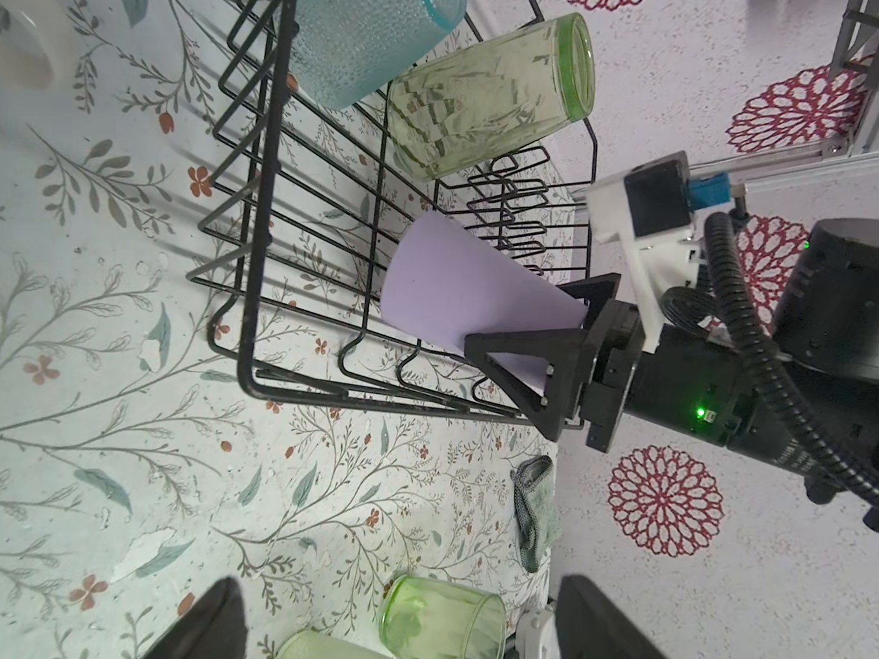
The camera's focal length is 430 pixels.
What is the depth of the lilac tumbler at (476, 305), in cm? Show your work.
Physical size ≈ 6.9 cm
Edge pixels: (448, 350), (507, 257)
Apparent size = √((507 - 448)² + (350 - 257)²) = 110 px
Distance from the camera = focal length · physical size / apparent size = 430 · 6.9 / 110 = 27.0 cm
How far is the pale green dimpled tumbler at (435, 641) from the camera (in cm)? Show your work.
Physical size ≈ 11.2 cm
Edge pixels: (379, 627), (501, 658)
Apparent size = √((501 - 379)² + (658 - 627)²) = 126 px
Distance from the camera = focal length · physical size / apparent size = 430 · 11.2 / 126 = 38.2 cm
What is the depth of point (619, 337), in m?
0.239
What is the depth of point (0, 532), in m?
0.186
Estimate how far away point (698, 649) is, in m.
0.682
